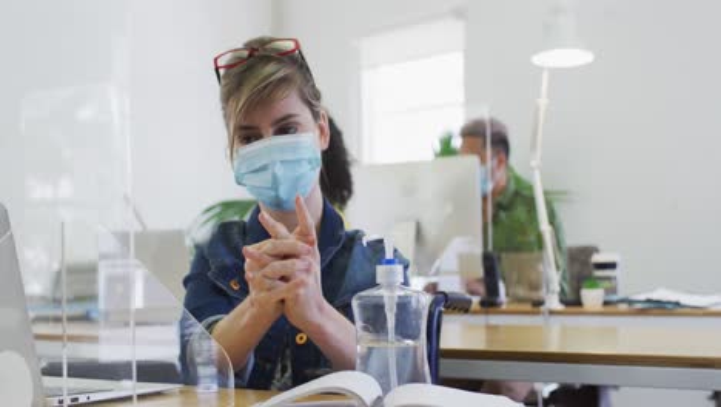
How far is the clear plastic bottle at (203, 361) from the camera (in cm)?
89.7
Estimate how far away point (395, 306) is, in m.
0.90
